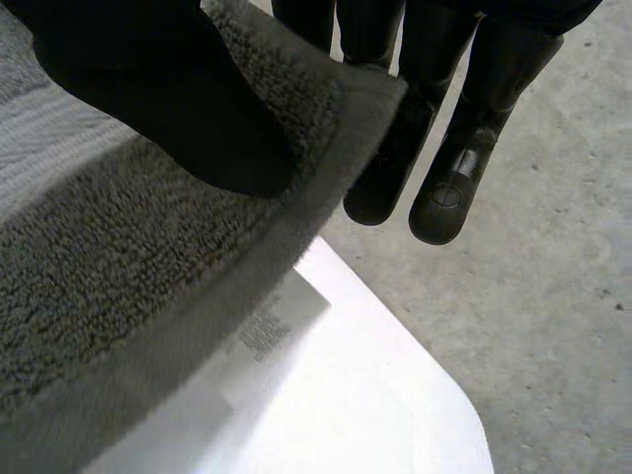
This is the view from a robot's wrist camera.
Report the depth value at pixel column 583, row 439. A rough figure will do.
491 millimeters

Estimate the real-world distance between pixel column 612, row 243 and pixel column 340, row 214. A rough figure will do.
320 millimeters

Pixel column 600, row 239 is how far from the camera? A rough figure will do.
445 millimeters

